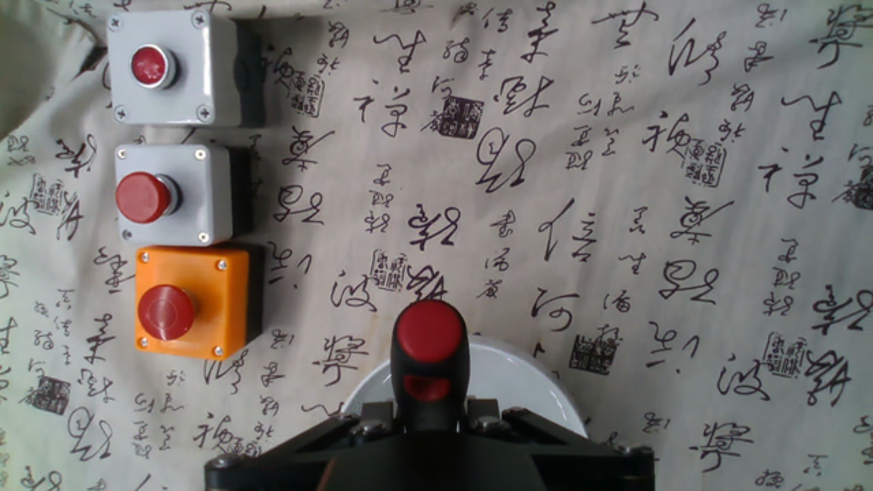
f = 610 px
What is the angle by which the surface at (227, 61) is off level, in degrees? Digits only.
88
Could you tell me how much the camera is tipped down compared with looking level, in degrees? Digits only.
79
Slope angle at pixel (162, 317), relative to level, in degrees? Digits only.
5
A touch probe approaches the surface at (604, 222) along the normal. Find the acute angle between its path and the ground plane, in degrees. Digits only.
90
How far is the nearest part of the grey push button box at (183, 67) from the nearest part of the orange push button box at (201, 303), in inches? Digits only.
3.4
